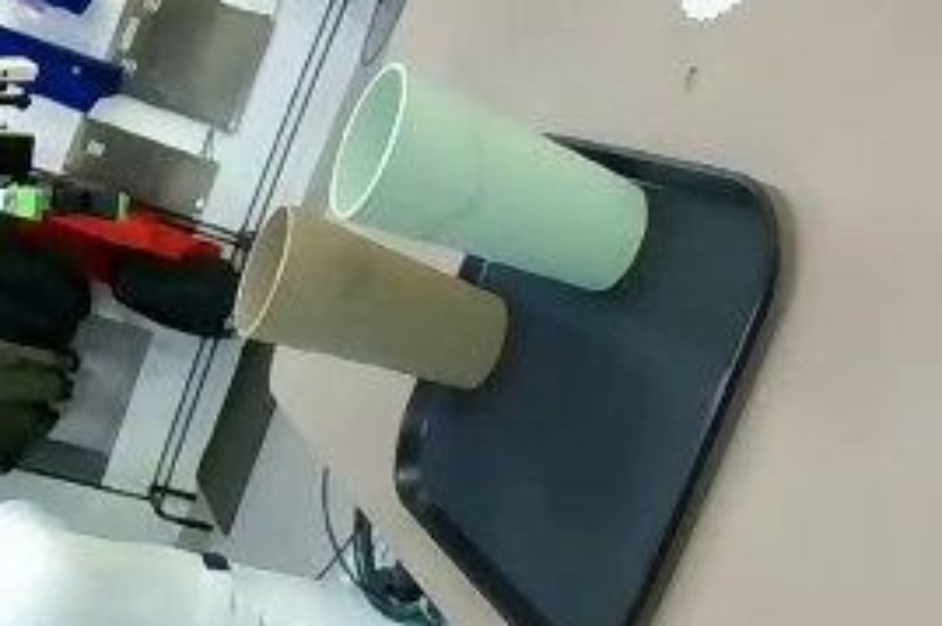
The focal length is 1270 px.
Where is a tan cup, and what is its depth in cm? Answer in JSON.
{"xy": [327, 288], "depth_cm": 73.5}
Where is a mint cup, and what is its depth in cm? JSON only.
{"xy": [442, 173], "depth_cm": 61.9}
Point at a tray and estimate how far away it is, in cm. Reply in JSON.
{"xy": [558, 473], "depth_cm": 70.3}
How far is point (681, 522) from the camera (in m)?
0.59
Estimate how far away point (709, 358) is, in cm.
60.6
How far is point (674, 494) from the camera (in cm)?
59.0
